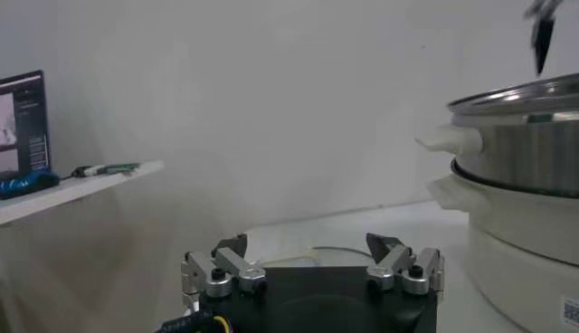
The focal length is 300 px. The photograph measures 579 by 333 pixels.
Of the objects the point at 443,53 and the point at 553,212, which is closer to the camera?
the point at 553,212

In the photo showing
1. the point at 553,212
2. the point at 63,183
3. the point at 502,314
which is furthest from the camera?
the point at 63,183

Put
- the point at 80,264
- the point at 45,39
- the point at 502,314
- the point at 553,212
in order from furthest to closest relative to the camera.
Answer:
the point at 80,264
the point at 45,39
the point at 502,314
the point at 553,212

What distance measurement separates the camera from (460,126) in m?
0.286

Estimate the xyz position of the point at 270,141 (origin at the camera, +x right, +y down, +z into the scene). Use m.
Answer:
(-0.049, -0.064, 0.688)

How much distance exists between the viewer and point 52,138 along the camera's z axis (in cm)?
77.3

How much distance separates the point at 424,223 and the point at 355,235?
0.129m

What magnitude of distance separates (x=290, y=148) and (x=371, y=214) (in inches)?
9.07

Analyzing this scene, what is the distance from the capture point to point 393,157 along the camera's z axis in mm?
655

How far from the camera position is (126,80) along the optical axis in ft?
2.339

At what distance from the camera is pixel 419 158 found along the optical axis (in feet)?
2.119

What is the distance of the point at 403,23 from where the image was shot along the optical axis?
0.598 m

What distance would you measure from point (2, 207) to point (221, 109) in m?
0.428

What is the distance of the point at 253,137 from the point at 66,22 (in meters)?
0.534

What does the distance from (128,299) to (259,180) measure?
52.5 centimetres

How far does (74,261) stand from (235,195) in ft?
1.728

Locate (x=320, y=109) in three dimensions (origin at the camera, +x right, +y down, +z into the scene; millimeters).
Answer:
(63, -133, 658)

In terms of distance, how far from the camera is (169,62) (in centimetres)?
68.9

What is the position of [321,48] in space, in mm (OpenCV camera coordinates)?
(62, -258, 633)

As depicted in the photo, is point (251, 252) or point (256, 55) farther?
point (256, 55)

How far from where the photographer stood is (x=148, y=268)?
80.0 centimetres

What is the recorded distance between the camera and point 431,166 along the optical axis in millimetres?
645
